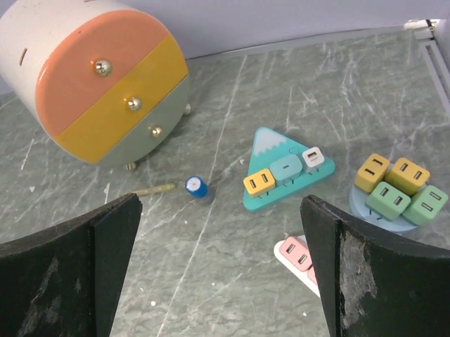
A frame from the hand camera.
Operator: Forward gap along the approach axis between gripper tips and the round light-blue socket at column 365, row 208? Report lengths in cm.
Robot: 11.6 centimeters.
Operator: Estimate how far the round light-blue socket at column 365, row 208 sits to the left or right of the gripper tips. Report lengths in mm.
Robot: 190 millimeters right.
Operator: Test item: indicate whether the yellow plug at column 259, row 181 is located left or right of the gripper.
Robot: Right.
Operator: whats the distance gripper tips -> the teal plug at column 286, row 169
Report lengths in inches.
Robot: 9.7 inches.
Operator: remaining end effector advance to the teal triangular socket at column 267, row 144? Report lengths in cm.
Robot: 22.4 centimeters.
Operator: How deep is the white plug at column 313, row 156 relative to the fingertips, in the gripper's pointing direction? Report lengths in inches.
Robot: 6.9 inches.
